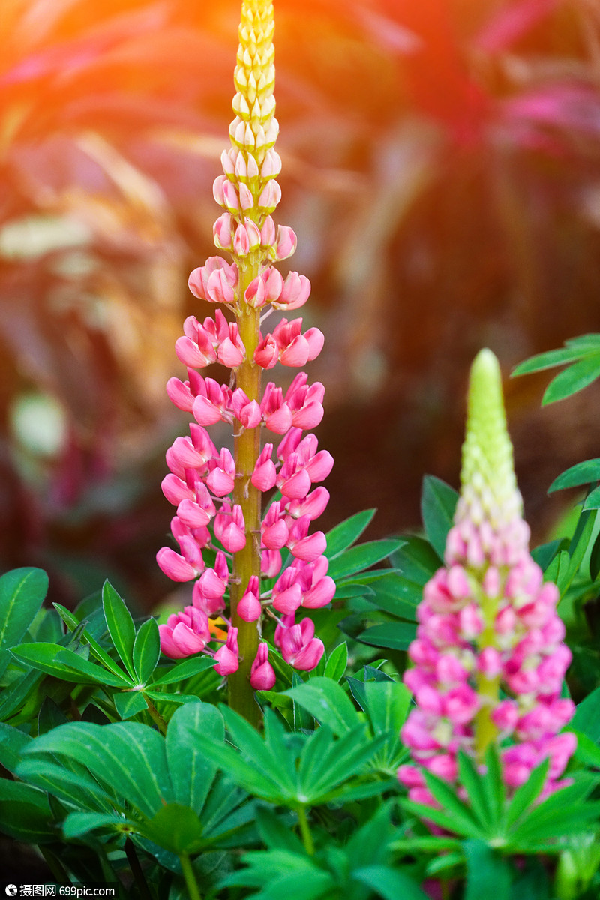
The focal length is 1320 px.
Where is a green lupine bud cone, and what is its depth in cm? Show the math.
Pixel: (487, 450)
Opposite edges: (484, 349), (493, 527)
Span in the image = sqrt((493 - 484)^2 + (527 - 349)^2) = 178 px
True span: about 7.4 cm
Distance = focal length * true span / span in the image = 1320 * 7.4 / 178 = 54.9 cm
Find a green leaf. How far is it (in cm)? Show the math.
Pixel: (112, 760)
Opposite edges: (44, 734), (170, 783)
Span in the image = sqrt((170 - 44)^2 + (783 - 734)^2) = 135 px
True span: about 6.4 cm
Distance = focal length * true span / span in the image = 1320 * 6.4 / 135 = 62.6 cm
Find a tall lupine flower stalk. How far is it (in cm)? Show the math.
Pixel: (488, 624)
Opposite edges: (488, 350), (506, 782)
Span in the image = sqrt((506 - 488)^2 + (782 - 350)^2) = 432 px
True span: about 18.3 cm
Distance = focal length * true span / span in the image = 1320 * 18.3 / 432 = 55.9 cm
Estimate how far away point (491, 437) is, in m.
0.543
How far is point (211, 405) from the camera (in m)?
0.705
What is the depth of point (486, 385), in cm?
53.9
